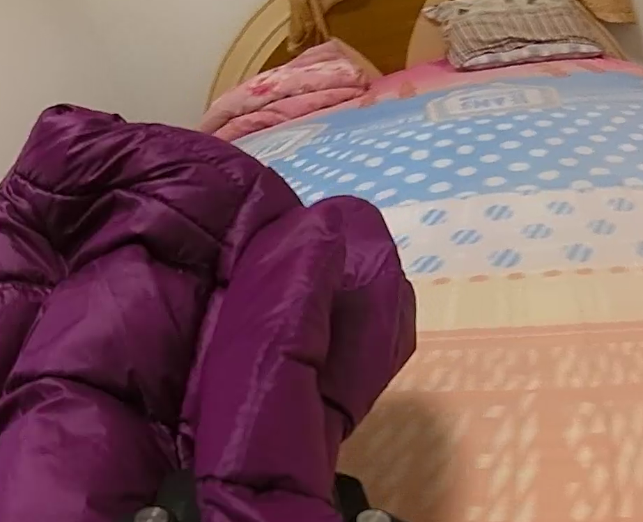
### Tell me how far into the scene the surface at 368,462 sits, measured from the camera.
Its depth is about 222 mm.

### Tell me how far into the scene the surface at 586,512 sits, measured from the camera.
Its depth is about 151 mm.

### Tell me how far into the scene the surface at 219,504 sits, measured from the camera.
Its depth is about 66 mm.

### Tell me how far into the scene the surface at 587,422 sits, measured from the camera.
Its depth is about 194 mm.

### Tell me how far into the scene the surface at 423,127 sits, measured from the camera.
Its depth is about 780 mm.

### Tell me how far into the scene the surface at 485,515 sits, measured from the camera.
Its depth is about 172 mm.

